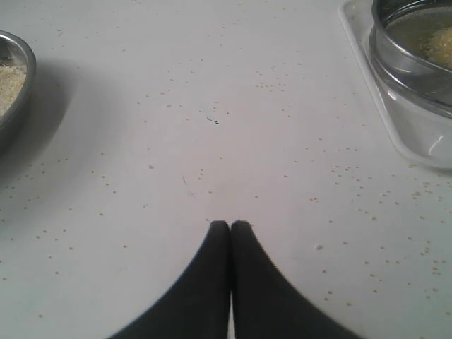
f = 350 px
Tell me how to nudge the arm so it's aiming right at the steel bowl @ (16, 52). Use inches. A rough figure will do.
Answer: Move 9 inches left and 2 inches up.
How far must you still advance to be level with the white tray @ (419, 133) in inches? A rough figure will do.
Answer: Approx. 7 inches.
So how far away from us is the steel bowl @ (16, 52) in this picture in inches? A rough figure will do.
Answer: Its depth is about 14 inches.
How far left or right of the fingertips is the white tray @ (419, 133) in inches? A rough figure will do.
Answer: Approximately 6 inches right.
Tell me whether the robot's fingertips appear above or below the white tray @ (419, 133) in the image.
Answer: In the image, the robot's fingertips are below the white tray @ (419, 133).
